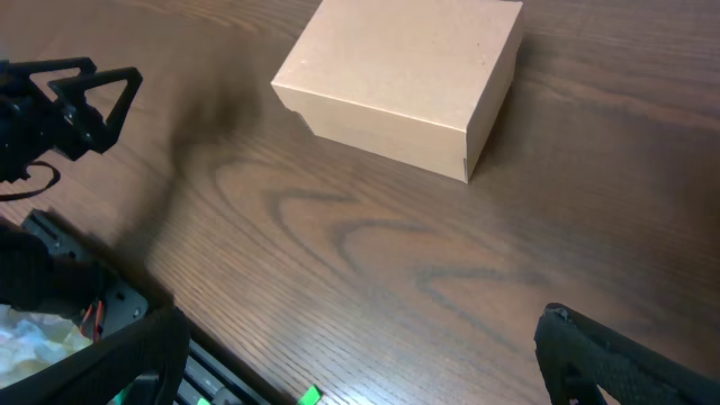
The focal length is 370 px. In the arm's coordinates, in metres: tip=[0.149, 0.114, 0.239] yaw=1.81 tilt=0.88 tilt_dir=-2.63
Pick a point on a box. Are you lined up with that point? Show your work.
Box: pixel (394, 78)
Where the gripper would land if lowered vertically: (446, 353)
Offset right in the image ≈ -0.015 m
Offset up in the image ≈ 0.213 m
Image right, in the arm's axes = (cos(yaw), sin(yaw)) = (cos(1.81), sin(1.81)) = (-0.237, 0.972)
Image up, in the arm's axes = (-sin(yaw), cos(yaw)) = (-0.972, -0.237)
Move = offset right × image right + offset up × image up = -0.015 × (-0.237, 0.972) + 0.213 × (-0.972, -0.237) = (-0.203, -0.065) m
Goal = tip + move = (0.149, 0.114) + (-0.203, -0.065) = (-0.054, 0.049) m
Distance to move = √((-0.203)² + (-0.065)²) = 0.213 m
Lined up (within 0.02 m)? 0.213 ≥ 0.02, so no
